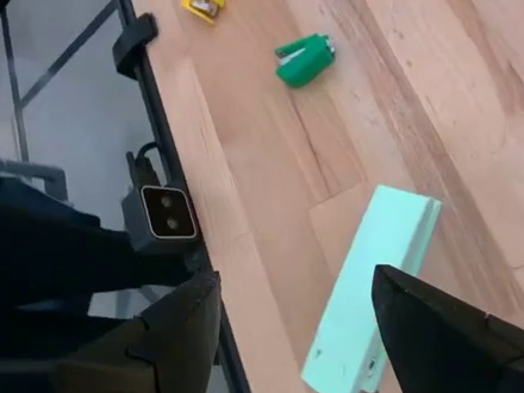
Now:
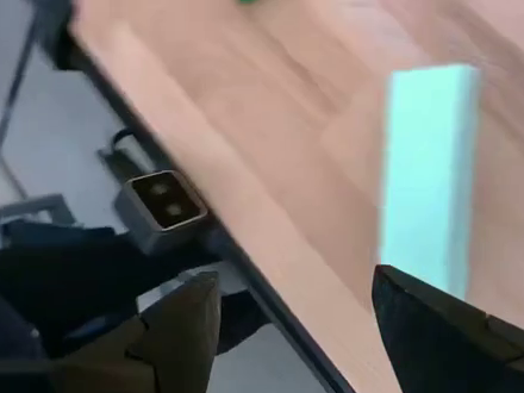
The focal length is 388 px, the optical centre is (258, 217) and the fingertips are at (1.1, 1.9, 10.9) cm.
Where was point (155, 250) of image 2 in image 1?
[144, 252]
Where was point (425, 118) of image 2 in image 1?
[390, 226]
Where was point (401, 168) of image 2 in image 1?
[360, 256]
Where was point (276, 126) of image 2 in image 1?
[279, 189]
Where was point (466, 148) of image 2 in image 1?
[415, 256]
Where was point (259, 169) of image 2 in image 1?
[253, 217]
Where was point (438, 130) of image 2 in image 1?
[397, 238]
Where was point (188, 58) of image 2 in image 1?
[231, 111]
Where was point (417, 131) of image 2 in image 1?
[381, 234]
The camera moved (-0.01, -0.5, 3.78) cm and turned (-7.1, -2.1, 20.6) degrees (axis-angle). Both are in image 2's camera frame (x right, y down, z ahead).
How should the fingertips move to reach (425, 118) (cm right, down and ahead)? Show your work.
Same point in image 1: (390, 226)
Lens distortion: small
With the camera's turn undone = (390, 226) rotated by (7.1, 2.1, -20.6) degrees = (393, 128)
Shift in x = 393 - 425 = -32 px
Pixels from centre = 393 - 258 = 135 px
Depth = (focal length * move right - pixels from centre * move ahead) / shift = (388 * (-0.01) - 135 * 3.78) / (-32) = (-3.88 - 510.3) / (-32) = -514.18 / (-32) = 16.1 cm
Right of the camera = (x - centre x) * depth / focal length = (425 - 258) * 16.1 / 388 = 6.9 cm
Down from the camera = (y - centre y) * depth / focal length = (118 - 217) * 16.1 / 388 = -4.1 cm
From the fingertips = (right, down, depth) - fingertips = (6.9, -4.1, 16.1) - (1.1, 1.9, 10.9) = (5.8, -6.0, 5.2) cm
Would closing now pinch that exact spot? no
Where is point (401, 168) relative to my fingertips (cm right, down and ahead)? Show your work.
Same point in image 1: (360, 256)
Lens distortion: small
With the camera's turn undone = (360, 256) rotated by (7.1, 2.1, -20.6) degrees = (374, 168)
Shift in x = 374 - 401 = -27 px
Pixels from centre = 374 - 258 = 116 px
Depth = (focal length * move right - pixels from centre * move ahead) / shift = (388 * (-0.01) - 116 * 3.78) / (-27) = (-3.88 - 438.48) / (-27) = -442.36 / (-27) = 16.4 cm
Right of the camera = (x - centre x) * depth / focal length = (401 - 258) * 16.4 / 388 = 6.0 cm
Down from the camera = (y - centre y) * depth / focal length = (168 - 217) * 16.4 / 388 = -2.1 cm
From the fingertips = (right, down, depth) - fingertips = (6.0, -2.1, 16.4) - (1.1, 1.9, 10.9) = (4.9, -4.0, 5.5) cm
Would closing now pinch that exact spot? no
